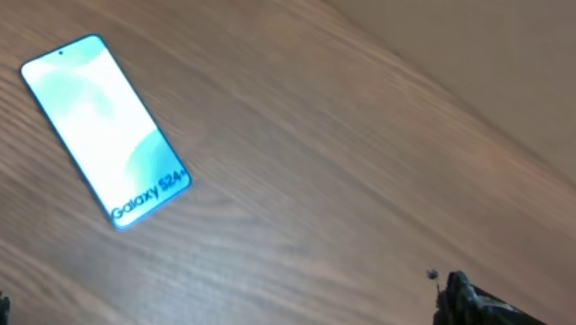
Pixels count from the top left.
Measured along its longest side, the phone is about 0.16m.
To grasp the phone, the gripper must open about 0.07m.
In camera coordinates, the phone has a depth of 0.38m.
